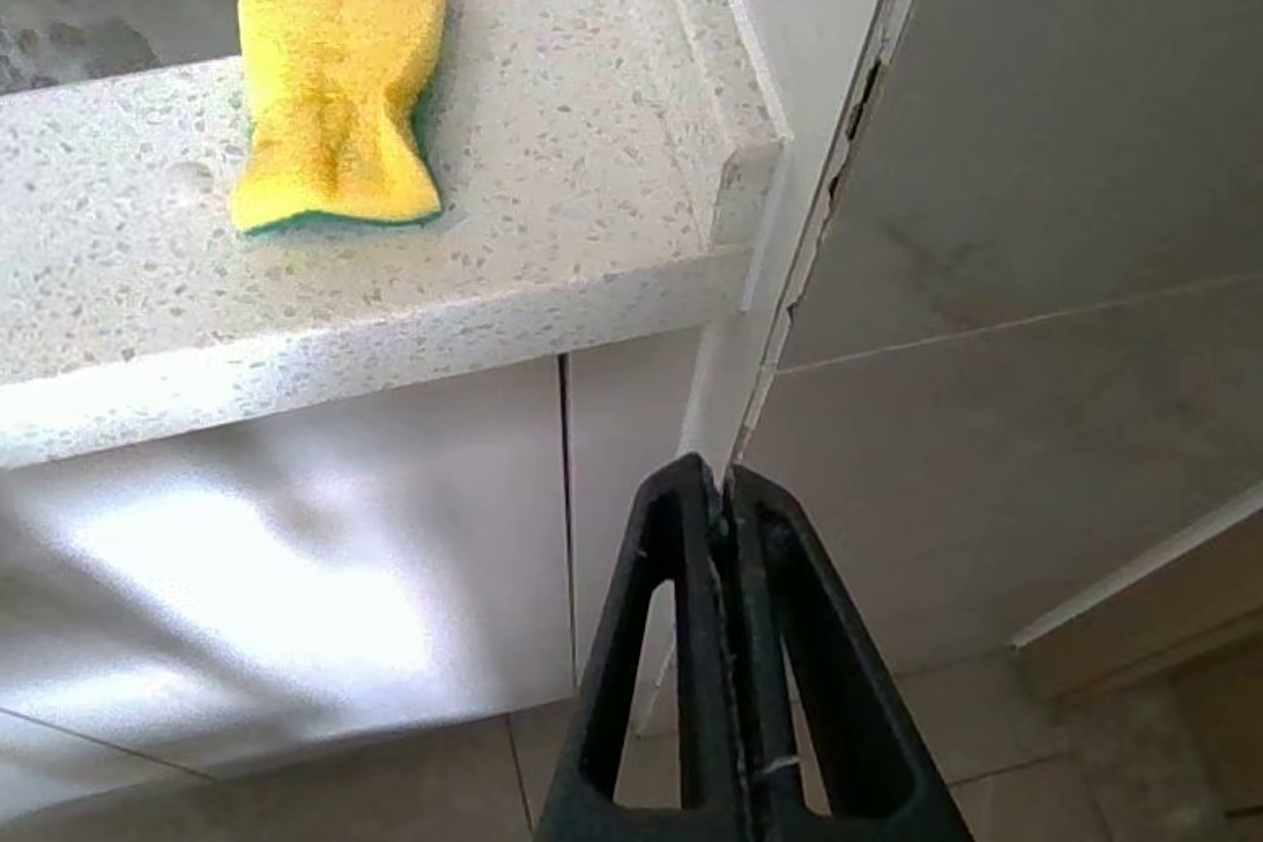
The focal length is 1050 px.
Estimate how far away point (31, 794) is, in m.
0.948
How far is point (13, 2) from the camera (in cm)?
62.6
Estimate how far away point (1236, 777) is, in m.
1.125
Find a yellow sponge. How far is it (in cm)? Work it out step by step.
Location: (342, 10)
Opposite edges: (247, 88), (419, 93)
Apparent size = √((419 − 247)² + (93 − 88)²) = 172 px
Physical size ≈ 5.0 cm
Depth = focal length × physical size ÷ apparent size = 1050 × 5.0 ÷ 172 = 30.5 cm
